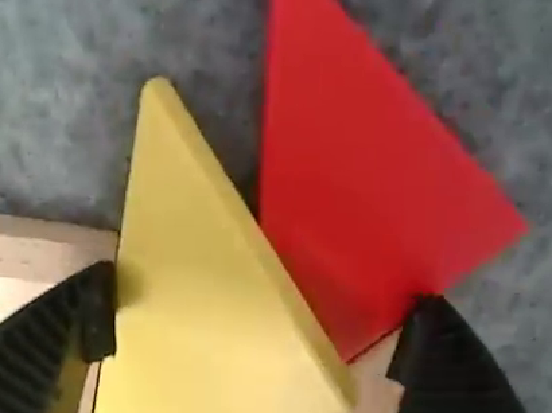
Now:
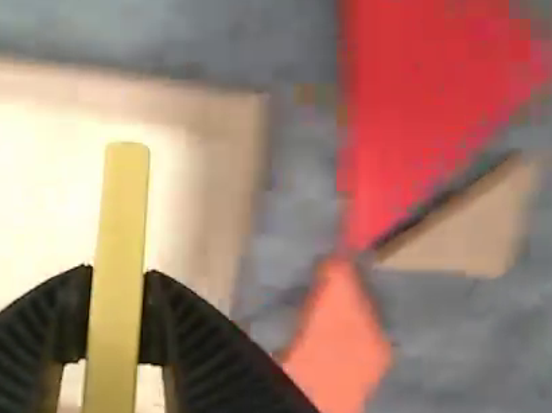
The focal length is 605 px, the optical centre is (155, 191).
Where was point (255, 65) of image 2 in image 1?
[58, 188]
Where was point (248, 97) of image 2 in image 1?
[44, 240]
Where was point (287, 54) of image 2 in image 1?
[100, 173]
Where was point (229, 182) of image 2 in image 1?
hidden
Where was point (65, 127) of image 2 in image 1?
out of view
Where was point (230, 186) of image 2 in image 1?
hidden
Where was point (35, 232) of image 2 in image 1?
out of view
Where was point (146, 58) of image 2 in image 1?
out of view
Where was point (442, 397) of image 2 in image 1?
out of view
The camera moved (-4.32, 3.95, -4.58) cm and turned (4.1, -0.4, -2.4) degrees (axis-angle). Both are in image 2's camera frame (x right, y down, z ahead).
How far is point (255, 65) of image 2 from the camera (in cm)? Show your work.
Match in image 1: (58, 188)
Lens distortion: small
With the camera's turn undone = (58, 188) rotated by (-4.1, 0.4, 2.4) degrees = (61, 227)
Shift in x = 61 - 255 = -194 px
Pixels from centre = 61 - 155 = -94 px
Depth = (focal length · move right - pixels from centre · move ahead) / shift = (605 · (-4.32) - (-94) · (-4.58)) / (-194) = (-2613.6 - 430.52) / (-194) = -3044.12 / (-194) = 15.7 cm
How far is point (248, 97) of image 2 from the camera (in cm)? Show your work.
Match in image 1: (44, 240)
Lens distortion: small
With the camera's turn undone = (44, 240) rotated by (-4.1, 0.4, 2.4) degrees = (45, 279)
Shift in x = 45 - 248 = -203 px
Pixels from centre = 45 - 155 = -110 px
Depth = (focal length · move right - pixels from centre · move ahead) / shift = (605 · (-4.32) - (-110) · (-4.58)) / (-203) = (-2613.6 - 503.8) / (-203) = -3117.4 / (-203) = 15.4 cm
